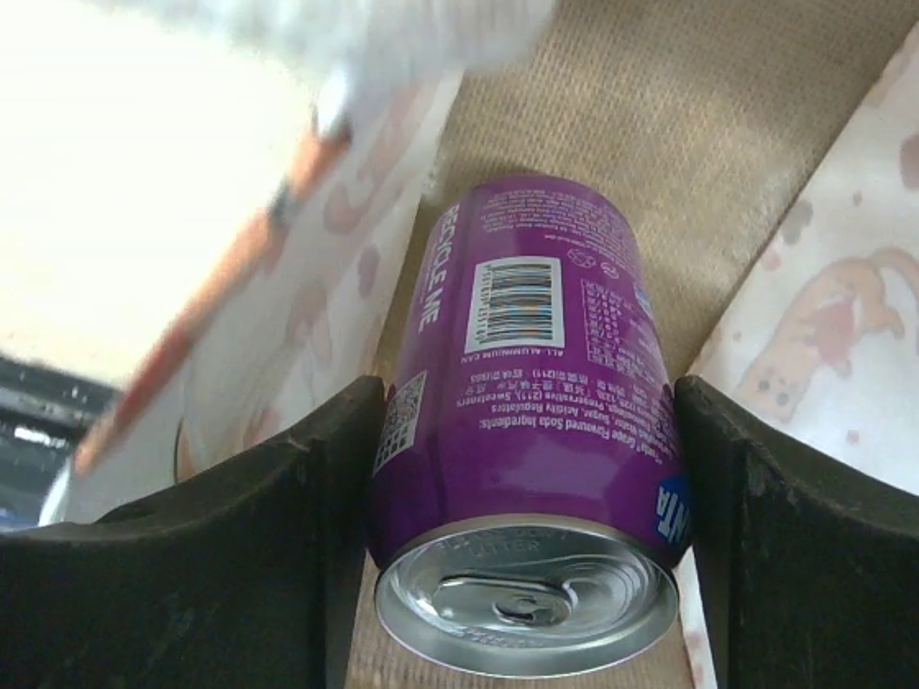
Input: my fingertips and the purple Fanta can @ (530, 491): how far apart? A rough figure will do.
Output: About 5 cm
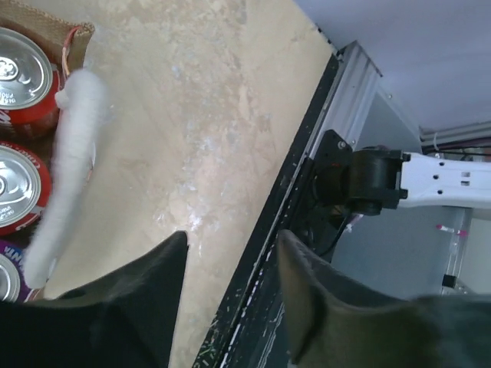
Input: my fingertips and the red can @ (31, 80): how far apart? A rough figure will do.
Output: About 18 cm
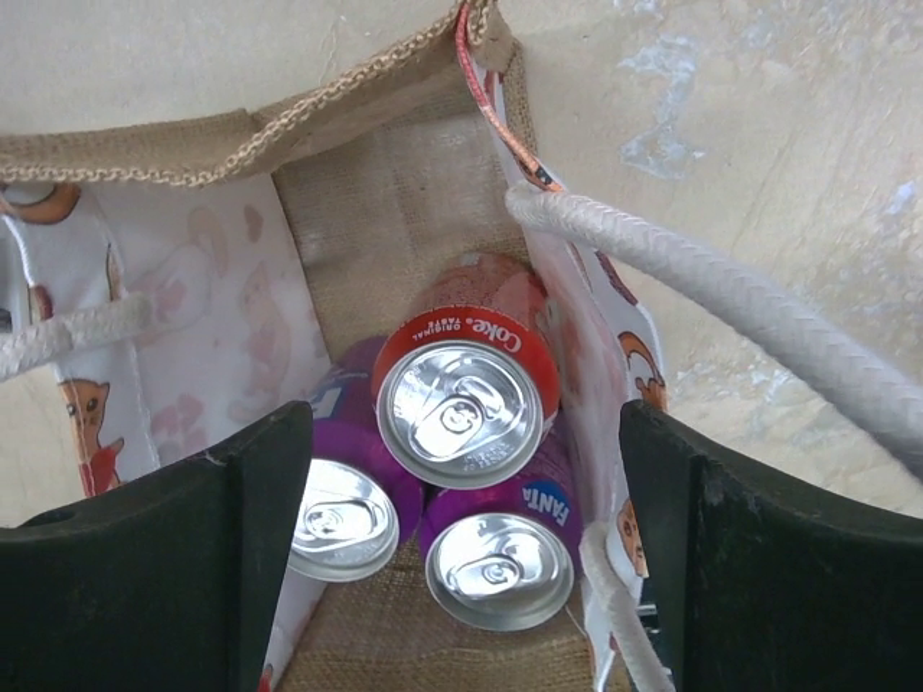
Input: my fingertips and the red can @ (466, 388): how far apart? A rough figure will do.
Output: About 3 cm
